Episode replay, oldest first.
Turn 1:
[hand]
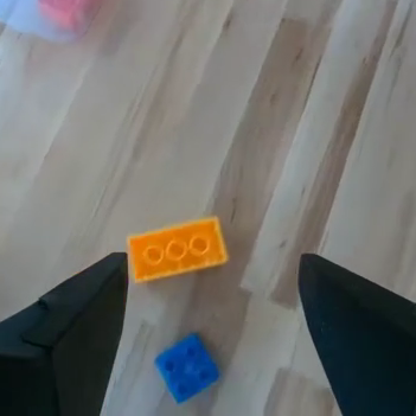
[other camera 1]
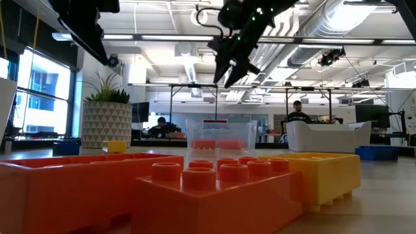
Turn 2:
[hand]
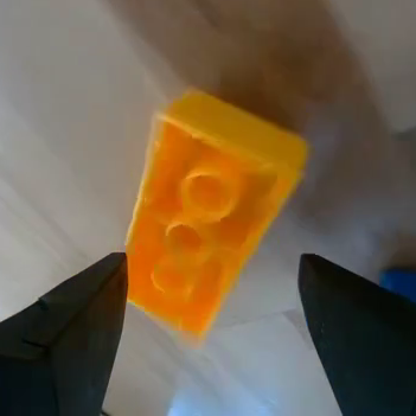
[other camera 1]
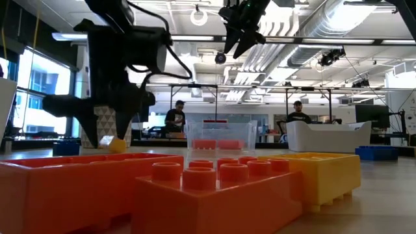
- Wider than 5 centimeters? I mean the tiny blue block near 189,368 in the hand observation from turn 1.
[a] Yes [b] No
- b
